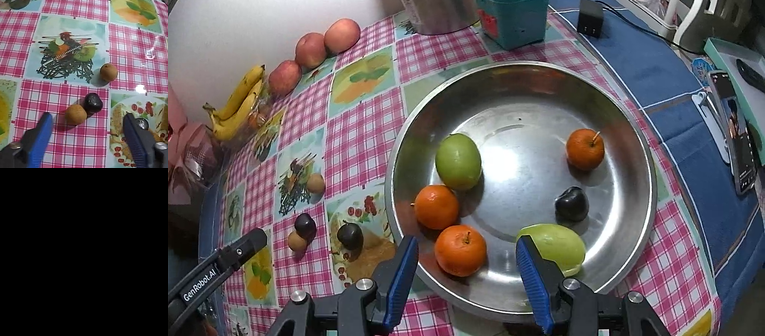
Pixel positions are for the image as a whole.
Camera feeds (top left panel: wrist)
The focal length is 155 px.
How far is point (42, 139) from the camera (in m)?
0.08
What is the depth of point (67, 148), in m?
0.18
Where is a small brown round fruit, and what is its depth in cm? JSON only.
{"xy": [75, 115], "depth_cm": 17.2}
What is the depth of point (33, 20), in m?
0.24
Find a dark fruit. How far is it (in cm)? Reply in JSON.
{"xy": [93, 103], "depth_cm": 18.2}
